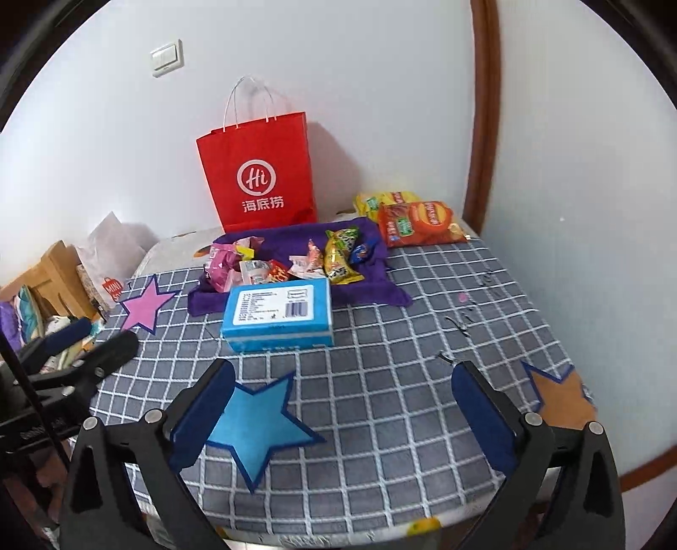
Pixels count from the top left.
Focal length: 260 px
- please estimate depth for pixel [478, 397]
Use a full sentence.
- From the viewpoint of this photo, pixel [478, 397] is 8.4 cm away.
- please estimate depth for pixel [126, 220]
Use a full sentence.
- From the viewpoint of this photo, pixel [126, 220] is 58.2 cm away.
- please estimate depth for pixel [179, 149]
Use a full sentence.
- From the viewpoint of this photo, pixel [179, 149] is 50.0 cm away.
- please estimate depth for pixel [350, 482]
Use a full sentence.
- From the viewpoint of this photo, pixel [350, 482] is 22.6 cm away.
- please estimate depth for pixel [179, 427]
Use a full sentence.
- From the viewpoint of this photo, pixel [179, 427] is 6.3 cm away.
